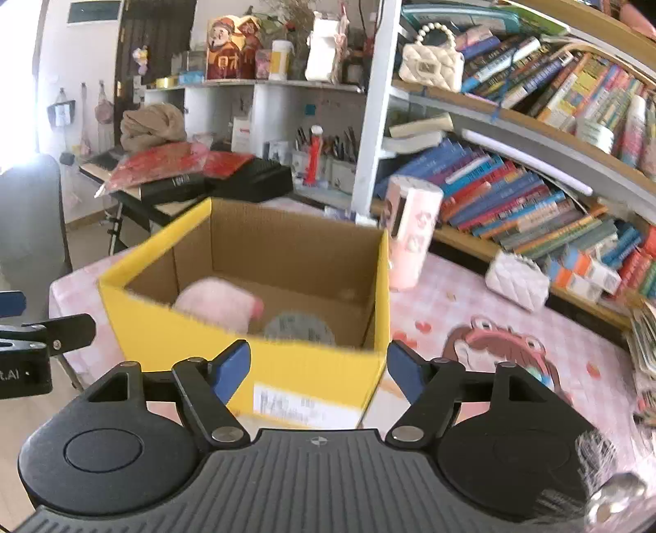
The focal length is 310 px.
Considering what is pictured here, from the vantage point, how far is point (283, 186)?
0.778 metres

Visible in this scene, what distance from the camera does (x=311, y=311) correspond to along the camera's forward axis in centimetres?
39.9

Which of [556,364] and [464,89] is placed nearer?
[556,364]

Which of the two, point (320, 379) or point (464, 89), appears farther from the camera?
point (464, 89)

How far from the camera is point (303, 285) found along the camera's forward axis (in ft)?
1.380

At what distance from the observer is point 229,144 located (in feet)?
3.315

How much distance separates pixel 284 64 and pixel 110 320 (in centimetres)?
78.9

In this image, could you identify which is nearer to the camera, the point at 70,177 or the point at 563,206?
the point at 563,206

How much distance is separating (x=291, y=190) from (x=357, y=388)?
0.676 meters

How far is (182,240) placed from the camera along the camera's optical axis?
331 millimetres

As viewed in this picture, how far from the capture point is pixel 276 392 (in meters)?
0.222

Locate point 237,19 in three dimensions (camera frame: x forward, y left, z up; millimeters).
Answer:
(680, 248, 780)

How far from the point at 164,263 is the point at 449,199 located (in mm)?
570

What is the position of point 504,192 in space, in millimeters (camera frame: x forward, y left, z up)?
(539, -392, 168)

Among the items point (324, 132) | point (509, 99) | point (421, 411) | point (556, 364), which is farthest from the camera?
point (324, 132)

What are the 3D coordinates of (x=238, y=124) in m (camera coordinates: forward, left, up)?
(0.896, 0.259, 0.483)

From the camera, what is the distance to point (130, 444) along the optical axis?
4.6 centimetres

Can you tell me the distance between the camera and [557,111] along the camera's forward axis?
1.310ft

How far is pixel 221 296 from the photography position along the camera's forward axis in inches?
9.72

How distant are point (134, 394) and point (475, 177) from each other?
2.199 ft

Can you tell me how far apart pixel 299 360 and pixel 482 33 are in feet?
2.184

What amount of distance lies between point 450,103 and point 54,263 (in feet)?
4.301

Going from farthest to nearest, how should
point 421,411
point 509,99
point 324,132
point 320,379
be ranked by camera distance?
point 324,132 > point 509,99 > point 320,379 > point 421,411
